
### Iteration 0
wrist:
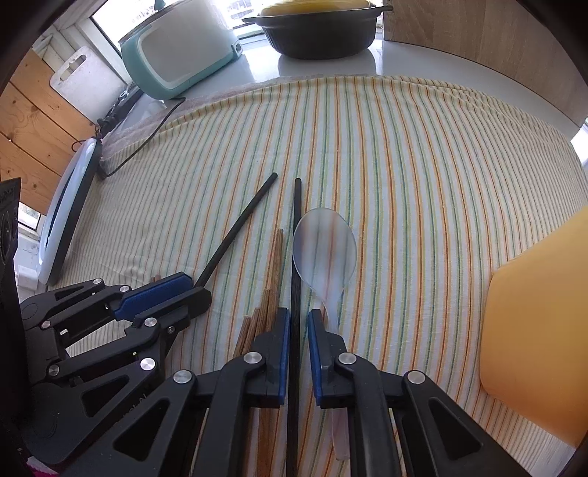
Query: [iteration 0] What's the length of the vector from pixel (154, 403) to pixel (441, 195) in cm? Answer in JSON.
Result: {"value_cm": 18.7}
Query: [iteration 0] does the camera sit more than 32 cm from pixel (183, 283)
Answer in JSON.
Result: {"value": false}

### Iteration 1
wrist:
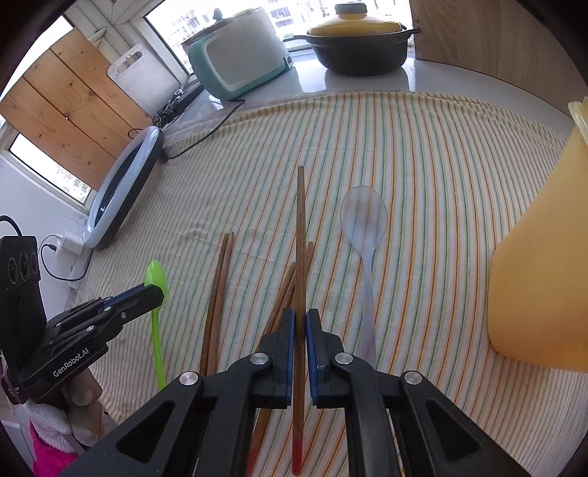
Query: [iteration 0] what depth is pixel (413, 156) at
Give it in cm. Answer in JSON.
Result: {"value_cm": 14.1}
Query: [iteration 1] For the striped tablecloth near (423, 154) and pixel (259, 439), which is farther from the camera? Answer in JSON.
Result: {"value": "striped tablecloth near (423, 154)"}
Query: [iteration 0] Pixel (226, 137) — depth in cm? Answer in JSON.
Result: {"value_cm": 18.1}
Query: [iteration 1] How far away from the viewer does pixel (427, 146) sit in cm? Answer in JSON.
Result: {"value_cm": 17.3}
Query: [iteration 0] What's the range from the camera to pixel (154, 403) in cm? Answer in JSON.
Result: {"value_cm": 4.8}
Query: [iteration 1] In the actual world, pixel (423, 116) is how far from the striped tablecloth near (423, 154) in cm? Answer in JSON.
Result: {"value_cm": 6.5}
